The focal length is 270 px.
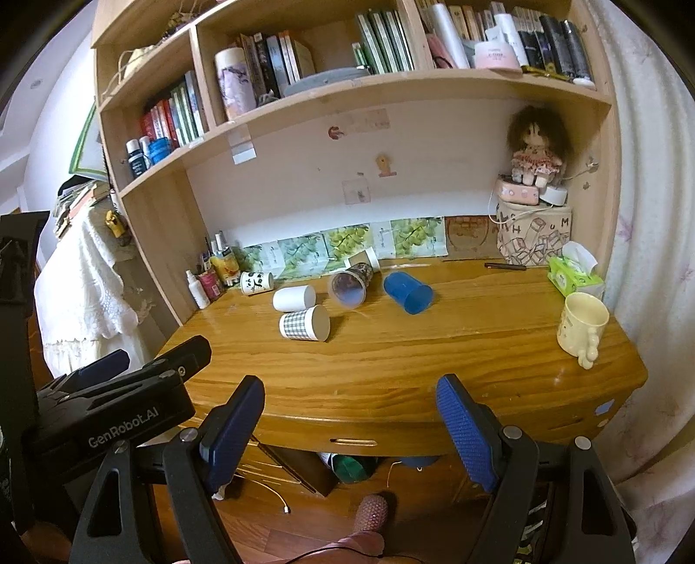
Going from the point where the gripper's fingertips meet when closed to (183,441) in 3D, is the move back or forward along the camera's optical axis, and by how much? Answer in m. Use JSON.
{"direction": "back", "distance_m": 0.062}

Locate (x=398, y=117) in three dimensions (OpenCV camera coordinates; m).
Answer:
(0.118, -0.478, 0.551)

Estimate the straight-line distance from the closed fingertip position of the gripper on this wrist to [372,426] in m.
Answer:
0.276

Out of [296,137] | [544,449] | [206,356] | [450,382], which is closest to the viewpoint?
[544,449]

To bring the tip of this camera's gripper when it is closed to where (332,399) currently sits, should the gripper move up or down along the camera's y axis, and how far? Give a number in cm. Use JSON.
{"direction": "down", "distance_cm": 11.3}

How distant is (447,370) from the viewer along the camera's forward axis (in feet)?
1.317

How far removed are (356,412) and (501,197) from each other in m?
0.591

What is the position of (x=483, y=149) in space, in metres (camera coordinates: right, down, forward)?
(0.347, -0.410, 0.555)

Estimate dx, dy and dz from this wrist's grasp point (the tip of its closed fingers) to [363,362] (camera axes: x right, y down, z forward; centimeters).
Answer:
(1.9, 6.3, 33.0)

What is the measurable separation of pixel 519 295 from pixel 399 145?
47.1 cm

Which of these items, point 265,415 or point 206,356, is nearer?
point 206,356

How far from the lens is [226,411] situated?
3.33 inches

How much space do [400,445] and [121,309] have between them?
754mm

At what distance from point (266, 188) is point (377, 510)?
1113 millimetres

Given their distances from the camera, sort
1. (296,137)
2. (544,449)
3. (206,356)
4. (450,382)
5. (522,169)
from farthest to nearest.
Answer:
(296,137) → (522,169) → (206,356) → (450,382) → (544,449)

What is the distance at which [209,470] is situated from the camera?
0.062m

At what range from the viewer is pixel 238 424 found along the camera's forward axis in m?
0.085

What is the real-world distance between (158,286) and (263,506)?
3.056 feet

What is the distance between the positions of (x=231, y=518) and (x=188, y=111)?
144.6 centimetres

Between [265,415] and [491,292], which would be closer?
[265,415]

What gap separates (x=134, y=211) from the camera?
0.515 meters

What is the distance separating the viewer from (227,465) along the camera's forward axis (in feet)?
0.235

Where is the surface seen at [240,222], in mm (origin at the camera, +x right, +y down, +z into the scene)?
(-364, -272, 795)

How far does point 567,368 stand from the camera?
0.326 meters

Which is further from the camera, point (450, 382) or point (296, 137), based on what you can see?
point (296, 137)

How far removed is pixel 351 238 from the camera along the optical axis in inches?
30.76

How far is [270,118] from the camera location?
0.398 m
